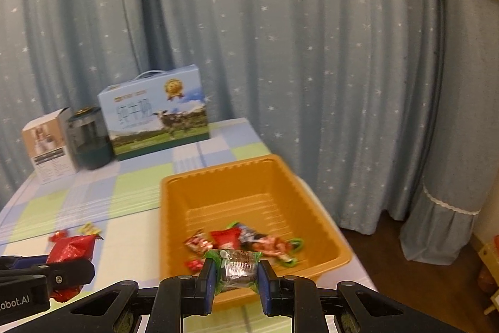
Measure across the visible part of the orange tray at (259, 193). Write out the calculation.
Actual span ≈ 22.9 cm
Opposite edges: (160, 216), (325, 217)
Span in pixels = sqrt((325 - 160)^2 + (217 - 216)^2) = 165 px
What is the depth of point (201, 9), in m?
0.67
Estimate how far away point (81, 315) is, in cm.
6.1
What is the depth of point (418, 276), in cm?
107.8
